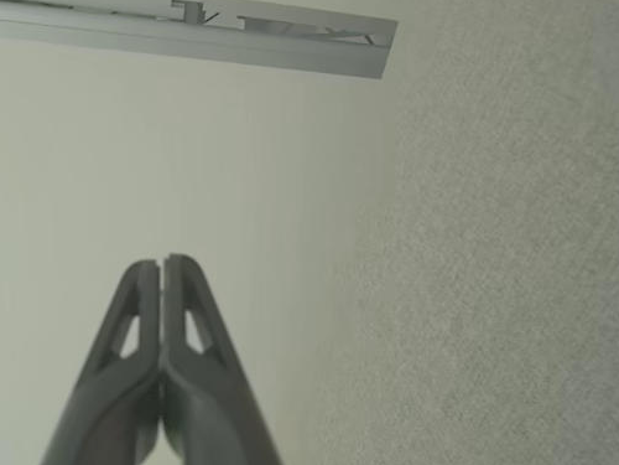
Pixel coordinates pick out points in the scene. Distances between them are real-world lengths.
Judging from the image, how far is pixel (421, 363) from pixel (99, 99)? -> Looks like 56.3 cm.
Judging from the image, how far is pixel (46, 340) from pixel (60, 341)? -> Looks like 2.1 cm.
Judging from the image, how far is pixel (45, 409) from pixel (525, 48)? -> Looks like 93.3 cm.
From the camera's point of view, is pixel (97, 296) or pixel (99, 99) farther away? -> Pixel (97, 296), it's more distant.
